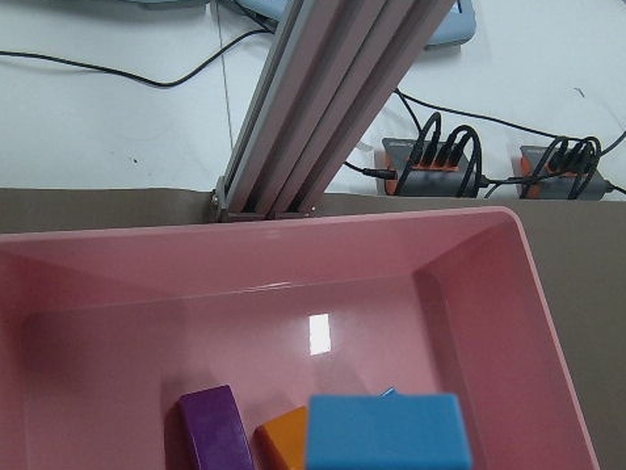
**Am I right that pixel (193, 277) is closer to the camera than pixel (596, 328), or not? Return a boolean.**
True

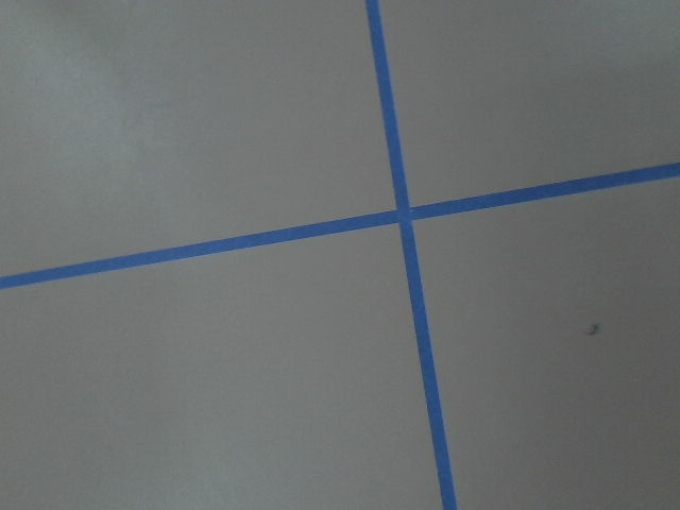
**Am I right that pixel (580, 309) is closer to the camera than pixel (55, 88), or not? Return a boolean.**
True

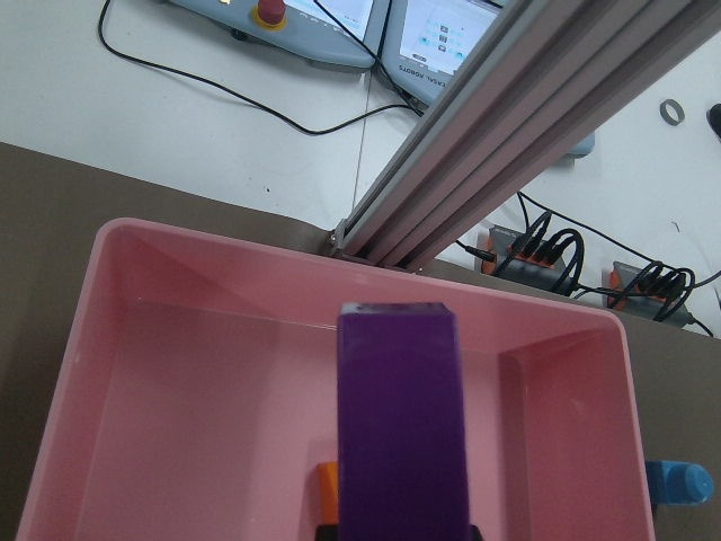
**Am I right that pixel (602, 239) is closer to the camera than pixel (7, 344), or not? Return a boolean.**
False

